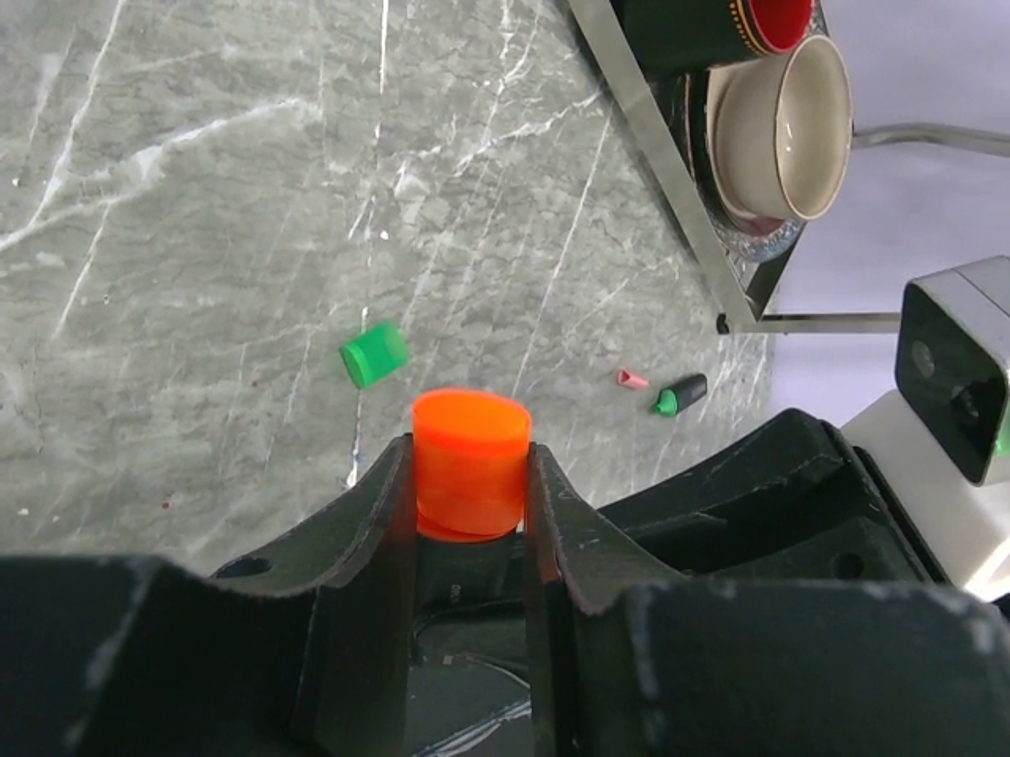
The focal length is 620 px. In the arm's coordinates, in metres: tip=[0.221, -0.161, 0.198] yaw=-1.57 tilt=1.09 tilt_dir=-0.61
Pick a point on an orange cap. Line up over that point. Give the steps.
Orange cap: at (471, 434)
Going straight down, the gripper lands at: (183, 399)
Gap right in the image: about -0.015 m (measured in the arm's xy plane; from this camera angle, the point appears right of the landing spot)
Gap up in the image: about 0.008 m (measured in the arm's xy plane; from this camera angle, the point appears below the landing spot)
Image right, in the arm's axes = (cos(yaw), sin(yaw)) = (cos(-1.57), sin(-1.57)) = (0.001, -1.000)
Image up, in the arm's axes = (-sin(yaw), cos(yaw)) = (1.000, 0.001)
Move = gap right * image right + gap up * image up = -0.015 * (0.001, -1.000) + 0.008 * (1.000, 0.001) = (0.008, 0.015) m
New position = tip + move = (0.221, -0.161) + (0.008, 0.015) = (0.229, -0.146) m
Length of the move = sqrt(0.008^2 + 0.015^2) = 0.017 m
Lined up to begin with (within 0.02 m)? 0.017 < 0.02, so yes
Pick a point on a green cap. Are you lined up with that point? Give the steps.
Green cap: at (376, 354)
Going straight down, the gripper lands at: (183, 399)
Gap right in the image: about 0.093 m
Gap up in the image: about 0.020 m
Image right, in the arm's axes = (cos(yaw), sin(yaw)) = (cos(-1.57), sin(-1.57)) = (0.001, -1.000)
Image up, in the arm's axes = (-sin(yaw), cos(yaw)) = (1.000, 0.001)
Move = gap right * image right + gap up * image up = 0.093 * (0.001, -1.000) + 0.020 * (1.000, 0.001) = (0.020, -0.093) m
New position = tip + move = (0.221, -0.161) + (0.020, -0.093) = (0.241, -0.254) m
Length of the move = sqrt(0.020^2 + (-0.093)^2) = 0.095 m
Lined up (within 0.02 m)? 0.095 >= 0.02, so no
